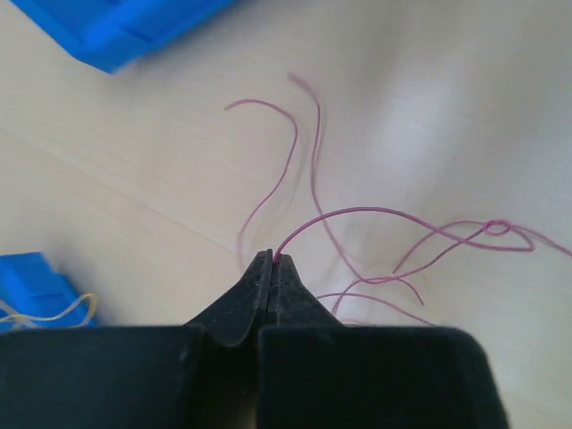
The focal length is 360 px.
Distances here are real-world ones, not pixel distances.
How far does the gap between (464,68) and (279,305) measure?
0.195m

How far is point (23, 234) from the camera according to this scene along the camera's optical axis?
0.343 m

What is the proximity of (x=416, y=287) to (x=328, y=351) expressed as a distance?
0.681ft

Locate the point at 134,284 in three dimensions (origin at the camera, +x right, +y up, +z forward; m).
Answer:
(-0.125, -0.058, 0.298)

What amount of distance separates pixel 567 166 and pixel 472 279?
0.080 meters

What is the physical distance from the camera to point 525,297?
7.96 inches

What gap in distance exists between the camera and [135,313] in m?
0.298

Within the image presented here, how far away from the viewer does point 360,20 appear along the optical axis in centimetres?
23.3

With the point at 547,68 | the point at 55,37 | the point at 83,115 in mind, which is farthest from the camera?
the point at 83,115

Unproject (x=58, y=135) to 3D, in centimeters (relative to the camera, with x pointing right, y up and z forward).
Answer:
(-20.5, 7.1, 32.7)

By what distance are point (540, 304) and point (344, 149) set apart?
14.5cm

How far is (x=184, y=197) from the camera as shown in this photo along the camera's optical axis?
28.0cm

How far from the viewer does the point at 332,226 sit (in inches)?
9.47

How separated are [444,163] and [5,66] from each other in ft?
1.326

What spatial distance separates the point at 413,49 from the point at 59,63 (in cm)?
30.1

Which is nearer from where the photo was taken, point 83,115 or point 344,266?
point 344,266

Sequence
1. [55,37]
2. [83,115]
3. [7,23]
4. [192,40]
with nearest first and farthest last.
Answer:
[55,37] → [192,40] → [83,115] → [7,23]

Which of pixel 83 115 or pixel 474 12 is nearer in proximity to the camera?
pixel 474 12

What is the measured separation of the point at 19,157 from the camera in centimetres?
34.4

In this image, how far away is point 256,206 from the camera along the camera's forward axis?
25.9cm

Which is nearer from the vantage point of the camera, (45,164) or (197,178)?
(197,178)

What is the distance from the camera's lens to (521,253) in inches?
7.99

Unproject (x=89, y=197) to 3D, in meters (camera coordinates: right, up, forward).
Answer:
(-0.170, 0.015, 0.314)
